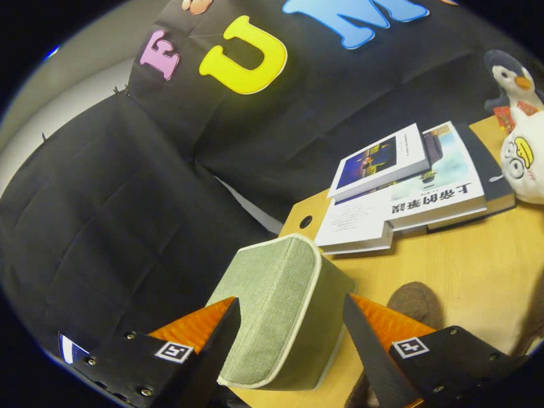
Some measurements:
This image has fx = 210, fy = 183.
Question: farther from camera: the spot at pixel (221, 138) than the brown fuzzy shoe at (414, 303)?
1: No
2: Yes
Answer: 2

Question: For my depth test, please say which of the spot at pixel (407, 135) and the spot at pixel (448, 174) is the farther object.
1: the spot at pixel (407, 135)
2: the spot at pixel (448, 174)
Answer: 1

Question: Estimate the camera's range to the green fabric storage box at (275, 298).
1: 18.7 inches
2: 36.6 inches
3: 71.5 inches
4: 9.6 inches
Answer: 4

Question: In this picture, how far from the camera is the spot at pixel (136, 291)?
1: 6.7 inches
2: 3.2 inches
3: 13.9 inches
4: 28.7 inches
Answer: 4

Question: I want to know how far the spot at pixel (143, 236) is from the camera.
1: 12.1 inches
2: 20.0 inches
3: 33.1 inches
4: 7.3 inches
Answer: 3

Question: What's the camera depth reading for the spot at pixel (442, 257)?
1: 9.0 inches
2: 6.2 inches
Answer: 1

